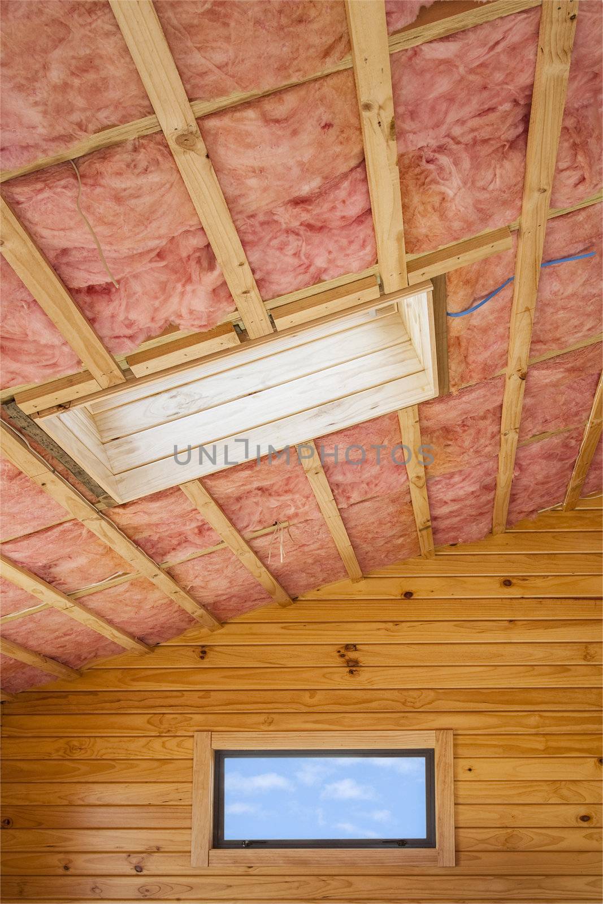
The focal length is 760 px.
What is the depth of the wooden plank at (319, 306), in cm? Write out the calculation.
Endpoints: (273, 320), (379, 285)
True size ≈ 32.6 cm
Apparent size = √((379 - 273)² + (320 - 285)²) = 112 px
Depth = focal length × true size / apparent size = 760 × 32.6 / 112 = 221.2 cm
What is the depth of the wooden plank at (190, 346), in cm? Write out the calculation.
Endpoints: (130, 368), (237, 332)
True size ≈ 32.4 cm
Apparent size = √((237 - 130)² + (368 - 332)²) = 113 px
Depth = focal length × true size / apparent size = 760 × 32.4 / 113 = 217.9 cm
